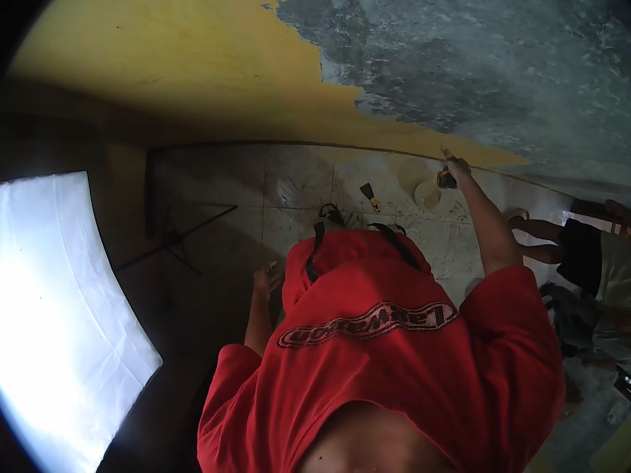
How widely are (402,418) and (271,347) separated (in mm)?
183

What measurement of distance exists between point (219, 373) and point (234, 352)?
0.156 feet

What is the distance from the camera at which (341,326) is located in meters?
0.272

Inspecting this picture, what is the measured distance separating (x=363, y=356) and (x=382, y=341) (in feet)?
0.093

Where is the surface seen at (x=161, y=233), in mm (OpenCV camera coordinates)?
(-904, -20, 1216)

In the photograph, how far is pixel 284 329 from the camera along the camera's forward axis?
1.036 ft

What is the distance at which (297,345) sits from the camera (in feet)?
0.867

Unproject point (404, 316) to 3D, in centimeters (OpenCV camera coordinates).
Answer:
(10.1, 9.2, 25.5)

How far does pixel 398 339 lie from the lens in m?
0.223

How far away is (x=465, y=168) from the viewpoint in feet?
1.788

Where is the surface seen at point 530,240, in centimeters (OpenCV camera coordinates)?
(155.9, 2.9, 125.9)

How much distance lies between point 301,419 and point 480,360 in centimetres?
17.0

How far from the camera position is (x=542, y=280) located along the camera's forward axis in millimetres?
1308

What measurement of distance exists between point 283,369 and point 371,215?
121.2 cm

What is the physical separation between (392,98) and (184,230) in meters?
1.264

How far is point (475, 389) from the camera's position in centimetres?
13.9

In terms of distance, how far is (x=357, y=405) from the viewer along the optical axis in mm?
158

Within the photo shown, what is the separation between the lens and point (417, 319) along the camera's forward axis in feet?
0.823
